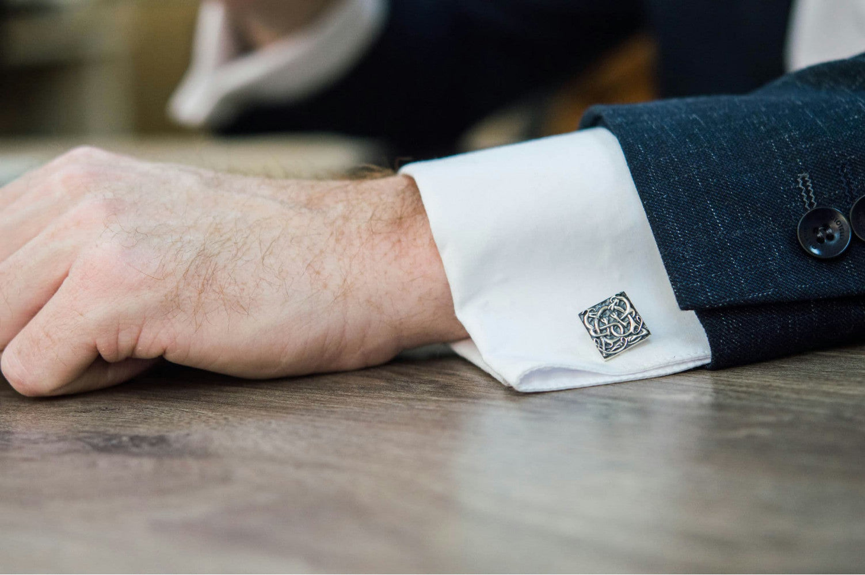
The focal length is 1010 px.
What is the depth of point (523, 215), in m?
0.297
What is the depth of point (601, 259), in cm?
29.7
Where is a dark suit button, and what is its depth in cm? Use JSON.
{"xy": [825, 233], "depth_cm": 28.6}
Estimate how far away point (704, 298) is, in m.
0.277
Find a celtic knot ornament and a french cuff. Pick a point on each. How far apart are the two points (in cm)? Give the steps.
Celtic knot ornament: pixel (614, 325), depth ≈ 29.0 cm
French cuff: pixel (551, 260), depth ≈ 29.8 cm
Difference across the image ≈ 2.6 cm
Depth difference = 29.8 - 29.0 = 0.8 cm
Distance = √(difference across the image² + depth difference²) = √(2.6² + 0.8²) = 2.7 cm
